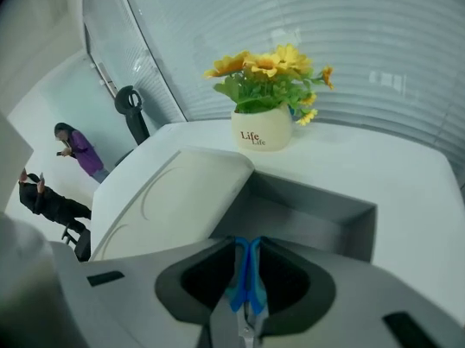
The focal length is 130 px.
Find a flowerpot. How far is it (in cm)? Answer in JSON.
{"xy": [263, 134], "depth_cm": 22.1}
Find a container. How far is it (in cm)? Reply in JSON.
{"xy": [315, 215], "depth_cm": 13.8}
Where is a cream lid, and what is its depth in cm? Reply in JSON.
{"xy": [185, 189], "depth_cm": 13.3}
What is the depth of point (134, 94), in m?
0.62
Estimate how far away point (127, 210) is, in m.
0.14
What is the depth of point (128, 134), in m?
1.43
